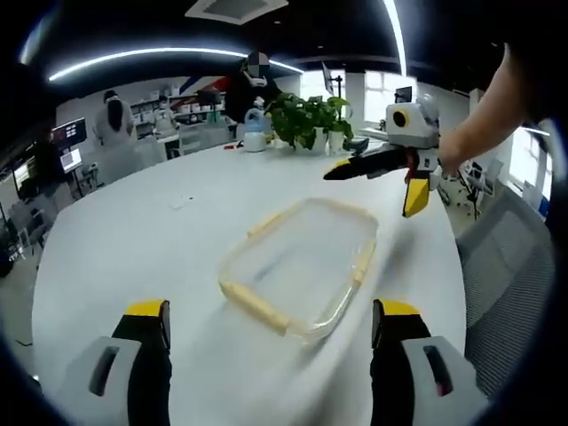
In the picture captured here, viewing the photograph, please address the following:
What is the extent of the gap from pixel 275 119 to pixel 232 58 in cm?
527.7

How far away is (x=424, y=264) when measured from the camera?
0.735ft

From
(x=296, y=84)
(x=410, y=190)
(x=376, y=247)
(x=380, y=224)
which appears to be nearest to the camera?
(x=410, y=190)

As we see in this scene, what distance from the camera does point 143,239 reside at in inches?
11.38

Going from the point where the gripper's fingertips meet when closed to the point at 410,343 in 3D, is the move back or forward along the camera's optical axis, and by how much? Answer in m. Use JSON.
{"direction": "back", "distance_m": 0.074}

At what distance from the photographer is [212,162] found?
73.7cm

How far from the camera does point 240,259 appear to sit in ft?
0.84

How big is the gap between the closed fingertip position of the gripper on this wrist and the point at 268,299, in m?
0.09

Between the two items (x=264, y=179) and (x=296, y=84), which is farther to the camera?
(x=296, y=84)

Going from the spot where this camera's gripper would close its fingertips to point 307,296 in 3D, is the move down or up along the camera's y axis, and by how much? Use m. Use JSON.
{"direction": "down", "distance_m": 0.044}

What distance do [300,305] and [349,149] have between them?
2.990ft

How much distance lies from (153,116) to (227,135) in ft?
10.59

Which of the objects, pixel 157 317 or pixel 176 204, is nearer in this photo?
pixel 157 317

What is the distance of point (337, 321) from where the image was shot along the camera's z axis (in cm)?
16.8

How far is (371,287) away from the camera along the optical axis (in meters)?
0.20

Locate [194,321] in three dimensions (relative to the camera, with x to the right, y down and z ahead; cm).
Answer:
(-9.2, 11.7, 16.6)

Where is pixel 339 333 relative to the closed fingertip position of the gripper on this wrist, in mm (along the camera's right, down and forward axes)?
(64, 70, 32)

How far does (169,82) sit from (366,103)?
5.92 metres

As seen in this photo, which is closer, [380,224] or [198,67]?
[380,224]

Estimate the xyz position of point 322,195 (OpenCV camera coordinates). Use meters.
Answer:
(0.101, -0.044, 0.431)

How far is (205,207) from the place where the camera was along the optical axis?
393mm

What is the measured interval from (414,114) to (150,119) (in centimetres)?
565.8

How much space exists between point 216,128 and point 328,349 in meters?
2.94

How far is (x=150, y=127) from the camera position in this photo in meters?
3.79

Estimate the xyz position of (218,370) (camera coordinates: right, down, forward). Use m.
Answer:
(-0.055, 0.143, 0.121)

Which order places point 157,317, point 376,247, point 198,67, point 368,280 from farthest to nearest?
point 198,67, point 376,247, point 368,280, point 157,317

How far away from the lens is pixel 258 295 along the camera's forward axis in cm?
20.4
